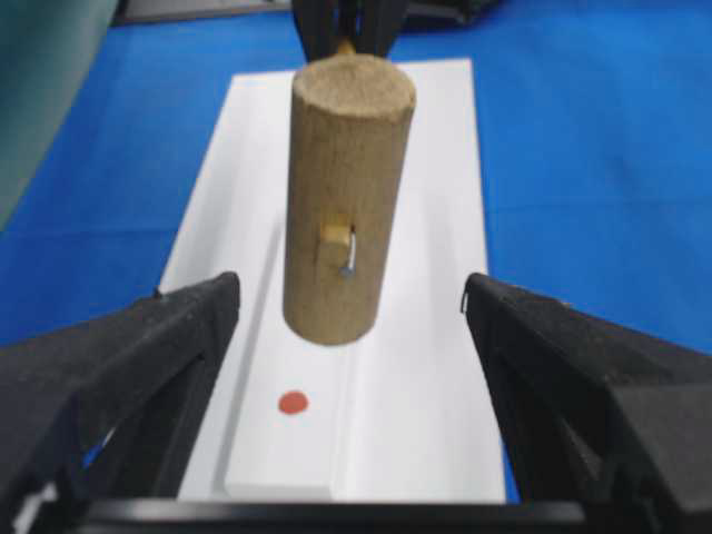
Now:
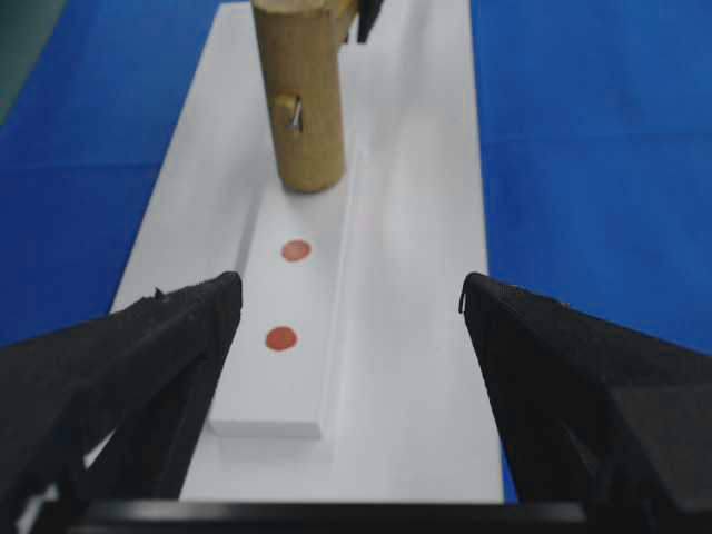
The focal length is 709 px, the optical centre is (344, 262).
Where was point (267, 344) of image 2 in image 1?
[279, 408]
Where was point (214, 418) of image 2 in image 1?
[228, 481]
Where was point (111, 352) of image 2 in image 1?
on the gripper
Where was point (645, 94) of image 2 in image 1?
[642, 164]
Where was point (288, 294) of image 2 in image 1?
[300, 359]
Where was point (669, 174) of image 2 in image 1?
[666, 242]
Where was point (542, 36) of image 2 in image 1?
[542, 109]
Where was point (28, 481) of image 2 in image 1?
on the gripper
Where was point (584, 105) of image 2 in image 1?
[584, 175]
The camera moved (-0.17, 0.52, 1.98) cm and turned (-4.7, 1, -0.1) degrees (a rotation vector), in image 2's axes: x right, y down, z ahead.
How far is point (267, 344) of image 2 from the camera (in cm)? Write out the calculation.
In image 1: (279, 408)
Lens distortion: small
With the camera's turn undone = (279, 408) rotated by (4.7, -1, 0.1) degrees = (267, 348)
Shift in y = 348 − 344 = 4 px, too small to triangulate
Estimated depth ≈ 37.6 cm
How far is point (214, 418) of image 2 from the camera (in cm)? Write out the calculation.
In image 1: (228, 481)
Lens distortion: small
With the camera's turn undone = (228, 481) rotated by (4.7, -1, 0.1) degrees = (218, 419)
Shift in x = 218 − 214 = 4 px, too small to triangulate
Estimated depth ≈ 35.1 cm
